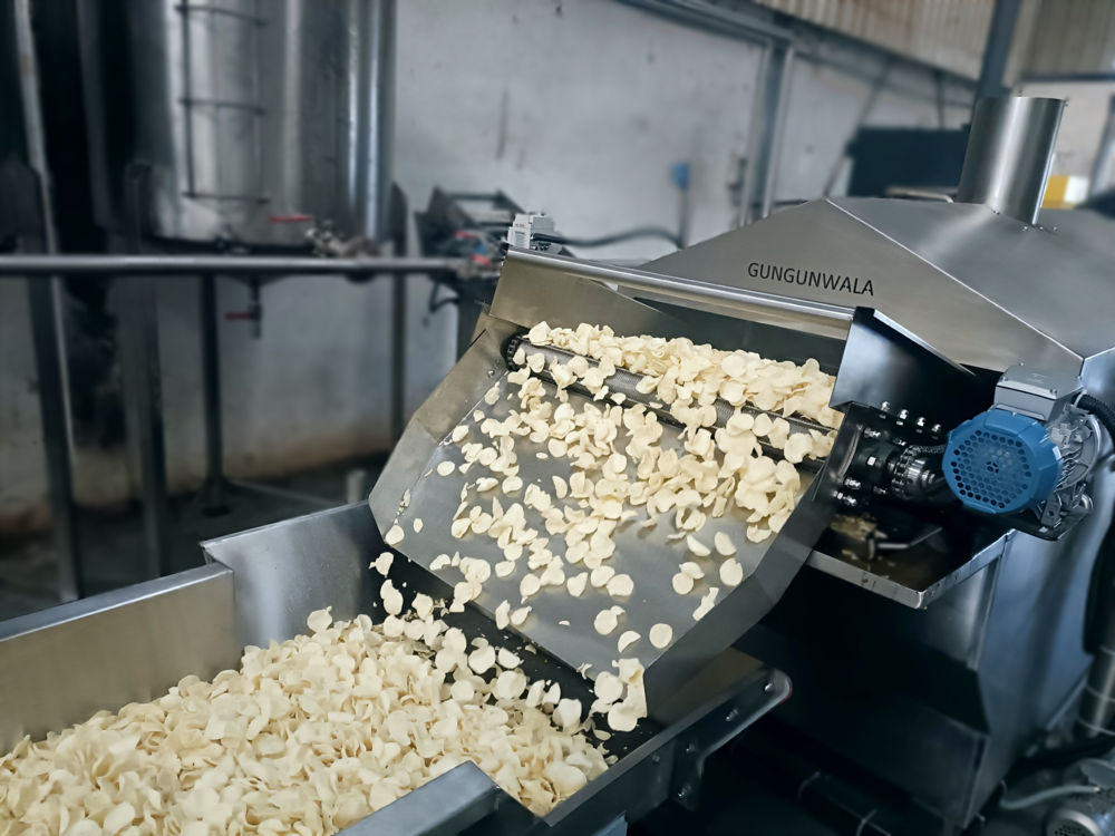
Camera distance of the spot at pixel (629, 310)? I need it in metres. Just the number.
=> 2.02
What depth would a depth sensor at the camera report for the spot at pixel (830, 670)? I need it in metres. Just the number.
=> 2.09
Looking at this photo, what's the depth of the stainless steel panel at (633, 542)? I need it in metres. Just the number.
=> 1.72
What's the camera depth reading for the blue electric motor at (1027, 453)? I need it in metres. Just the number.
=> 1.44
